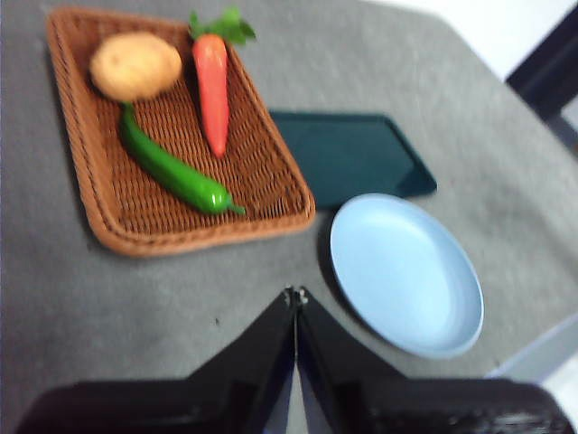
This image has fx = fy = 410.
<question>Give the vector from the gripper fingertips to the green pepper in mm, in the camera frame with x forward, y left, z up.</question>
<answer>(236, 111, 69)</answer>
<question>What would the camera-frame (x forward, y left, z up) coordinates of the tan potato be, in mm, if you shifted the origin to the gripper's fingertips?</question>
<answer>(267, 156, 174)</answer>
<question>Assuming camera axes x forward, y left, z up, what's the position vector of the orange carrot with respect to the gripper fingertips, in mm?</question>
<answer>(316, 90, 164)</answer>
